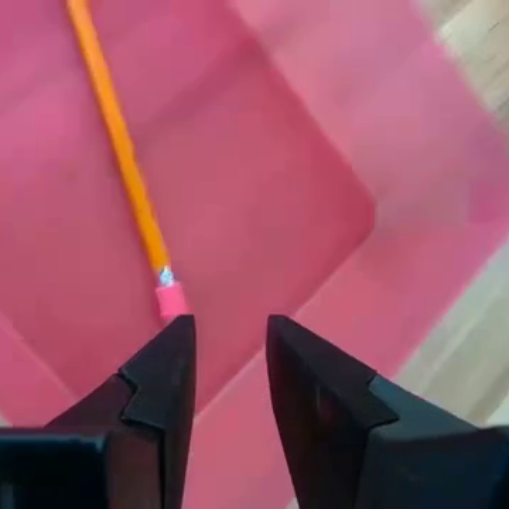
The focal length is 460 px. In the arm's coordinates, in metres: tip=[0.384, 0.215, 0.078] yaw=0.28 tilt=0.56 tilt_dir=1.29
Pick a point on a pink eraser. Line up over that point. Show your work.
Pink eraser: at (170, 294)
Going straight down, the gripper lands at: (156, 329)
Offset right in the picture ≈ 0.004 m
Offset up in the picture ≈ 0.014 m
Picture right, in the arm's axes = (cos(yaw), sin(yaw)) = (cos(0.28), sin(0.28)) = (0.961, 0.276)
Picture up, in the arm's axes = (-sin(yaw), cos(yaw)) = (-0.276, 0.961)
Move = offset right × picture right + offset up × picture up = 0.004 × (0.961, 0.276) + 0.014 × (-0.276, 0.961) = (0.000, 0.015) m
Target = tip + move = (0.384, 0.215) + (0.000, 0.015) = (0.384, 0.230) m
Distance to move = √(0.000² + 0.015²) = 0.015 m
Already lined up (within 0.02 m)? 0.015 < 0.02, so yes
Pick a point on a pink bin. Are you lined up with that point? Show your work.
Pink bin: at (327, 161)
Going straight down, the gripper lands at: (156, 329)
Offset right in the picture ≈ 0.084 m
Offset up in the picture ≈ 0.080 m
Picture right, in the arm's axes = (cos(yaw), sin(yaw)) = (cos(0.28), sin(0.28)) = (0.961, 0.276)
Picture up, in the arm's axes = (-sin(yaw), cos(yaw)) = (-0.276, 0.961)
Move = offset right × picture right + offset up × picture up = 0.084 × (0.961, 0.276) + 0.080 × (-0.276, 0.961) = (0.059, 0.100) m
Target = tip + move = (0.384, 0.215) + (0.059, 0.100) = (0.443, 0.315) m
Distance to move = √(0.059² + 0.100²) = 0.116 m
Lined up (within 0.02 m)? 0.116 ≥ 0.02, so no
